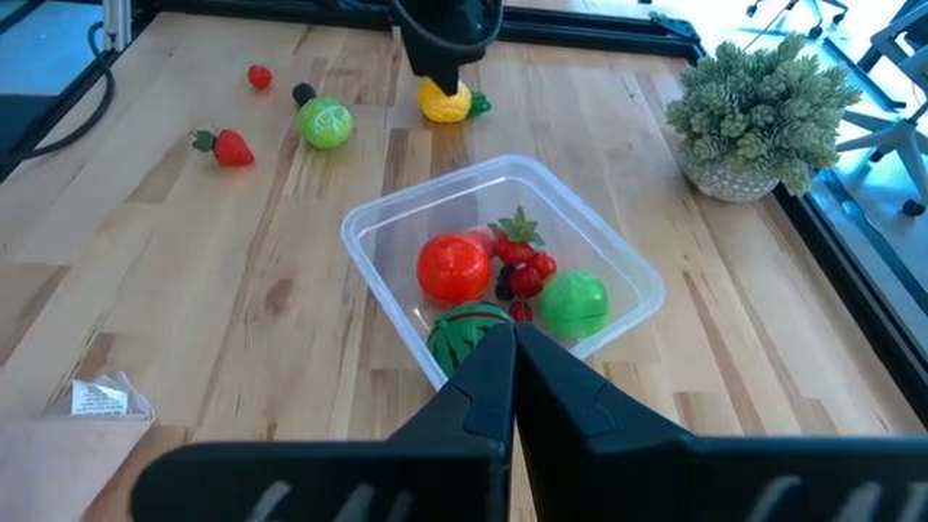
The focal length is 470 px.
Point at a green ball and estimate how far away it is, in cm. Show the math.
Position in the image: (574, 295)
Edges: (540, 304), (609, 304)
Size in pixels = 609 - 540 = 69 px
Physical size ≈ 5.1 cm
Distance = focal length · physical size / size in pixels = 470 · 5.1 / 69 = 34.7 cm
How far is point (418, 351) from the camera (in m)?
0.27
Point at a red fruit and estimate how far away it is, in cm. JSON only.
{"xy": [258, 73], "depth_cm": 54.9}
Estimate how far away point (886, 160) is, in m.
2.94
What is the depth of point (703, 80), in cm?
45.5
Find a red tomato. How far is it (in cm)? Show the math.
Position in the image: (453, 267)
Edges: (416, 269), (490, 269)
Size in pixels = 490 - 416 = 74 px
Physical size ≈ 5.6 cm
Distance = focal length · physical size / size in pixels = 470 · 5.6 / 74 = 35.6 cm
